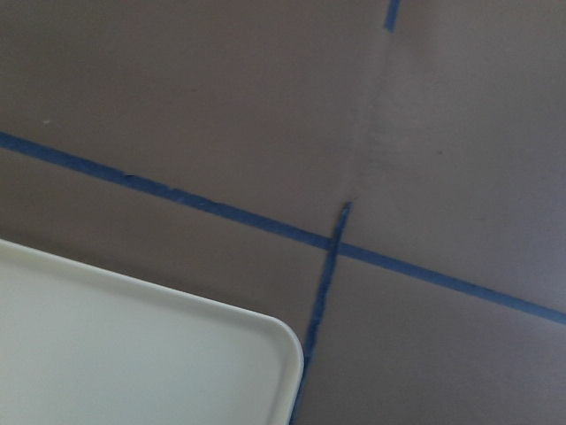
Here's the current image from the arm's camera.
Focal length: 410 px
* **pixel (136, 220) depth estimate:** 29 cm
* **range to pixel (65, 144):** 28 cm
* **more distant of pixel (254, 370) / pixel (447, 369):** pixel (447, 369)
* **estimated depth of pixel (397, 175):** 36 cm
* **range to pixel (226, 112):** 32 cm
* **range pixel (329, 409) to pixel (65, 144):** 27 cm
